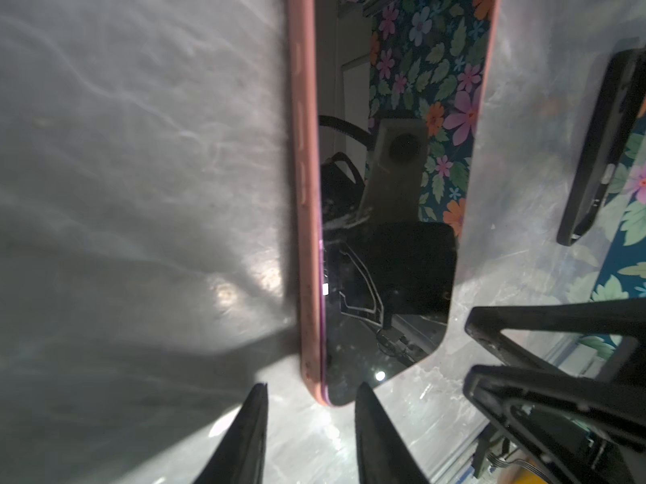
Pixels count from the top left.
[request] Please tell me the depth of the spot at pixel 107,278 as seen from the camera.
[A] 1.1 inches [B] 5.2 inches [C] 2.4 inches [D] 11.2 inches
[reply] C
[request] Is it the case that the pink phone case at 305,210 is closer to the camera than the spot at pixel 519,282?
[A] Yes [B] No
[reply] A
[request] closest to cam between the spot at pixel 507,258 and the spot at pixel 436,170?
[A] the spot at pixel 507,258 [B] the spot at pixel 436,170
[reply] B
[request] What's the camera's distance to the spot at pixel 208,229?
[A] 2.0 inches [B] 2.8 inches
[reply] B
[request] Which is closer to the camera if you compare the spot at pixel 443,418 and the spot at pixel 282,100?
[A] the spot at pixel 282,100 [B] the spot at pixel 443,418
[reply] A
[request] distance the pink phone case at 305,210 and the spot at pixel 208,229
[reply] 1.1 inches
[request] Determine the distance from the spot at pixel 436,170 to the spot at pixel 107,278.
[A] 4.2 inches [B] 1.7 inches [C] 2.7 inches
[reply] A
[request] If you measured straight from the spot at pixel 443,418 to the spot at pixel 519,282 with a ruler, what would you get?
[A] 1.3 inches [B] 2.6 inches [C] 5.1 inches
[reply] C
